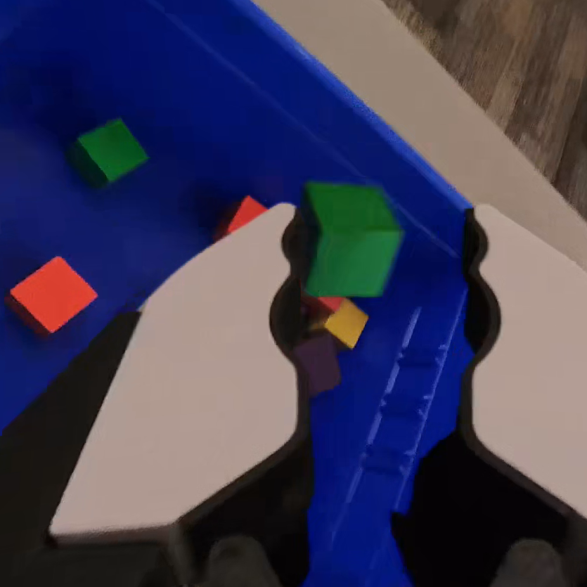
Estimate depth: point <572, 491>. Answer: 64 millimetres
Report the point-to-point distance between point <211, 540> and point <161, 363>. Answer: 28 millimetres
If I'm looking through this camera, how far away is point <329, 117>? Answer: 208 millimetres
